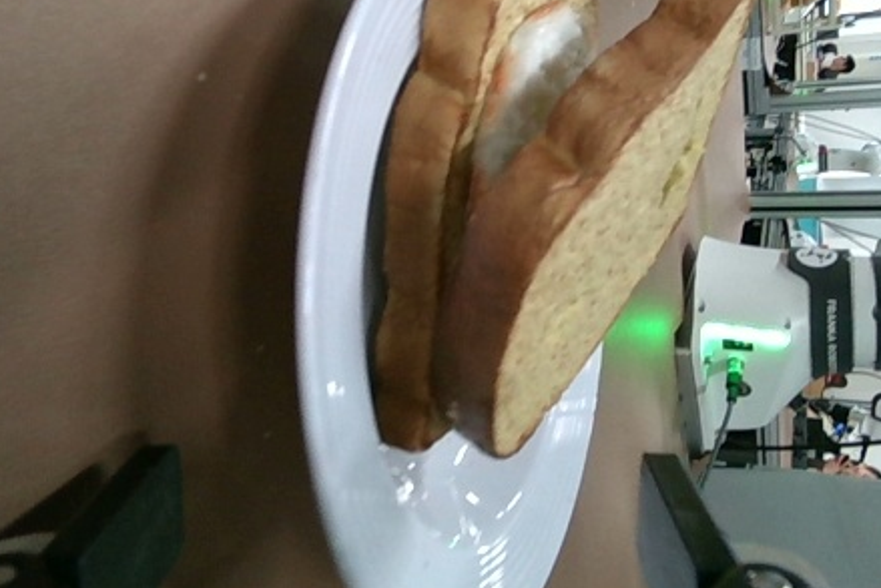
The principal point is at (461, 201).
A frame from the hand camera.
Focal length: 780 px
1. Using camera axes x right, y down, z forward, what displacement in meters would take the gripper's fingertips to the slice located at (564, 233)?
0.033, -0.055, 0.009
